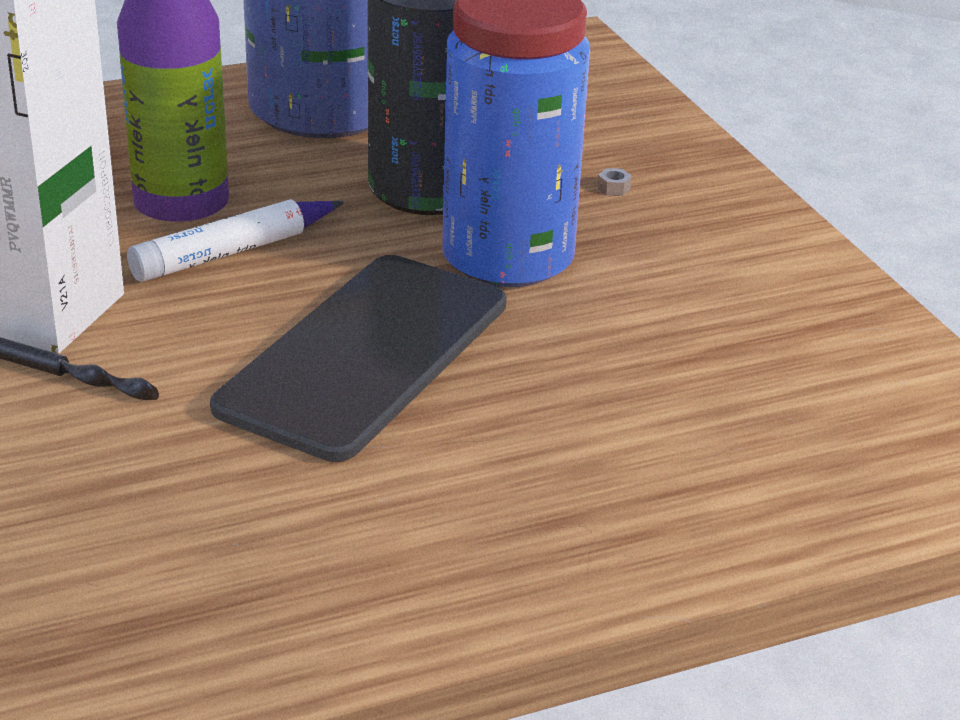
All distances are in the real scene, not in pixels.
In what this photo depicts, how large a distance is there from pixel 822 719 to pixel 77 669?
4.367 feet

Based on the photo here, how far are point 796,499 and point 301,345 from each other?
0.775 ft

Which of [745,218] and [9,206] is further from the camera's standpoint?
[745,218]

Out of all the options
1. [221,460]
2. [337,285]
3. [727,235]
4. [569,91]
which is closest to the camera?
[221,460]

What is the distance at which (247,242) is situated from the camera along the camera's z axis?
33.94 inches

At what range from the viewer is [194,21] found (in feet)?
2.760

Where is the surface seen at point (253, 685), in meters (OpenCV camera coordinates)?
(-0.082, 0.118, 0.618)

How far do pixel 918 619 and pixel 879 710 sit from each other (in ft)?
0.533

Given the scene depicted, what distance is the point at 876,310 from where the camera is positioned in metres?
0.845

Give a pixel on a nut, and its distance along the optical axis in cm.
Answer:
(614, 182), 92.9 cm

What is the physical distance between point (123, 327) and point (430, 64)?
0.202 meters

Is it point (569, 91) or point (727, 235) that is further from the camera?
point (727, 235)

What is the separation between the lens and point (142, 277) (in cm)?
83.6

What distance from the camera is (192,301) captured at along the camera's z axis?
0.831 meters

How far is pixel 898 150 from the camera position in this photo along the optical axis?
115.63 inches

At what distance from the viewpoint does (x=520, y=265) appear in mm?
838

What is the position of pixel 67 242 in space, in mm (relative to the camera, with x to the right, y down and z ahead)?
(-187, -53, 773)

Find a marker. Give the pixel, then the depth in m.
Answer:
(224,237), 0.854 m

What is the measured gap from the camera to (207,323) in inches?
32.08
